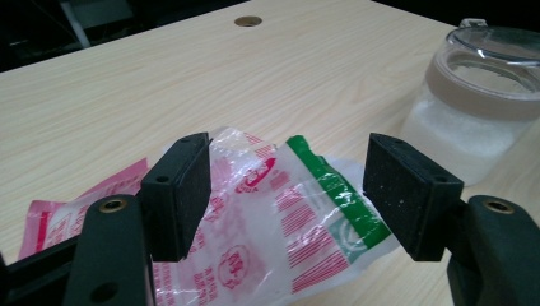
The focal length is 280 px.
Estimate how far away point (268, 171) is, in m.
0.156
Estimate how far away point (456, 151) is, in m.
0.209
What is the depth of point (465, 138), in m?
0.200
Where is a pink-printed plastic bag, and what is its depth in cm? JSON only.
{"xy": [291, 236], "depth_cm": 12.7}
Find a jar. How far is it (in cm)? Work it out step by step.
Pixel: (475, 110)
Opposite edges: (432, 59), (528, 128)
Span in the image = sqrt((528 - 432)^2 + (128 - 59)^2) = 118 px
Real span ≈ 7.8 cm
Distance from the camera = focal length * real span / span in the image = 280 * 7.8 / 118 = 18.5 cm
